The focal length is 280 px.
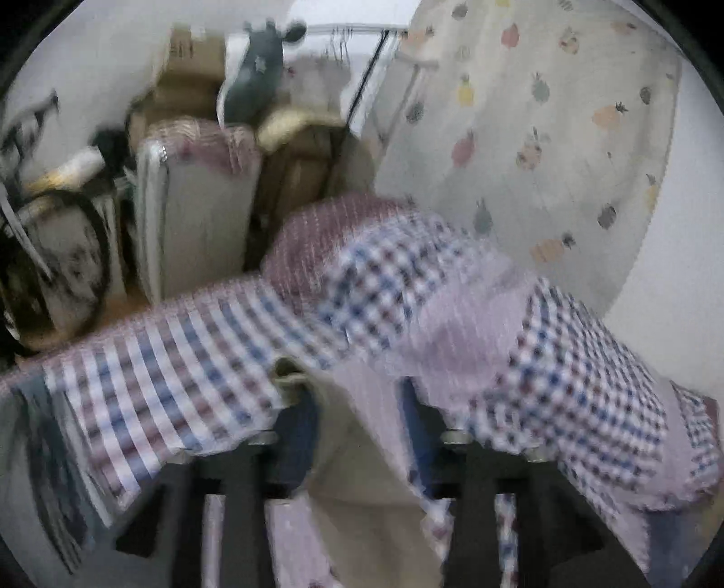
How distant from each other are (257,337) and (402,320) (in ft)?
0.981

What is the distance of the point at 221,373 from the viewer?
1.393ft

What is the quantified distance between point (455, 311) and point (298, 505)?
0.460m

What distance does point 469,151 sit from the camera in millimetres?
829

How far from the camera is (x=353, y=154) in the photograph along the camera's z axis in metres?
1.079

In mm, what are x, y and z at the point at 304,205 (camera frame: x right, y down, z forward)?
(-206, -427, 1029)

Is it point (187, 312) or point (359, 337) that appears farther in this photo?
point (359, 337)

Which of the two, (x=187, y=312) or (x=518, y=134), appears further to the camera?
(x=518, y=134)

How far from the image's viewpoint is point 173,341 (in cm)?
42.2

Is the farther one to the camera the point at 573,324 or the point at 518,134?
the point at 518,134

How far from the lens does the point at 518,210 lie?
80.8 centimetres

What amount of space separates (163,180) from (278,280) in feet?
1.578

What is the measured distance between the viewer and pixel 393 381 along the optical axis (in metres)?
0.548

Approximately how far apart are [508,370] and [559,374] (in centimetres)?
12.4

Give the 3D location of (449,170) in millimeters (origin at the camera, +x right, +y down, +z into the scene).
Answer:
(344, -532, 898)

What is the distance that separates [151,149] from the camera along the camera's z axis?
1.863 ft

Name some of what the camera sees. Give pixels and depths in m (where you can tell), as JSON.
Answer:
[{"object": "padded white panel", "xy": [194, 217], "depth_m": 0.749}, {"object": "beige garment", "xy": [363, 475]}, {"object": "fruit-print curtain", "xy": [544, 113], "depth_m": 0.613}]

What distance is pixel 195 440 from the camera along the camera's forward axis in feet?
1.044
